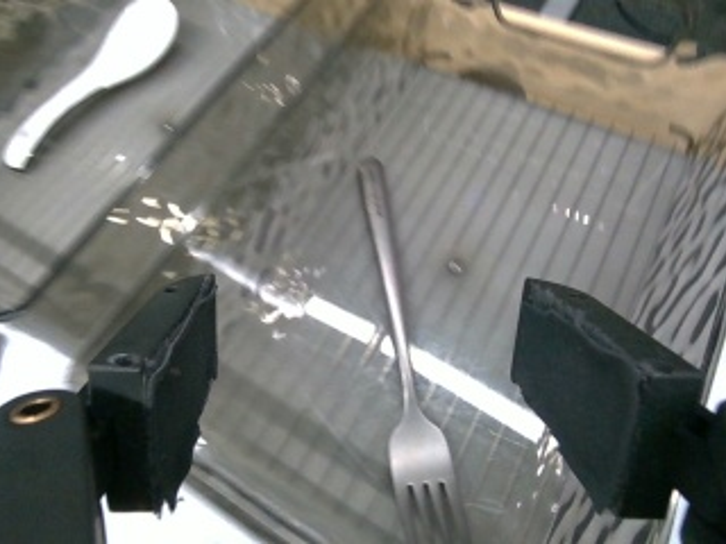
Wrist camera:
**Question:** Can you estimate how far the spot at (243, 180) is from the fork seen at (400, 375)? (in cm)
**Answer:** ~11.2 centimeters

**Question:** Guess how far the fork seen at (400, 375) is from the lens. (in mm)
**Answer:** 210 millimeters or so.

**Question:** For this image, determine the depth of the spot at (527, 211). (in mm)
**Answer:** 245 millimeters.

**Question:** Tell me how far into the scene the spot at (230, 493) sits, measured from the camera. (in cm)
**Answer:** 19.0 centimeters from the camera.

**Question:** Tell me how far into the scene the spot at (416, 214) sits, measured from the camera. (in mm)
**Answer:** That's 245 millimeters.

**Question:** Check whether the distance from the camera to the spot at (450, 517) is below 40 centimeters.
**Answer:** Yes

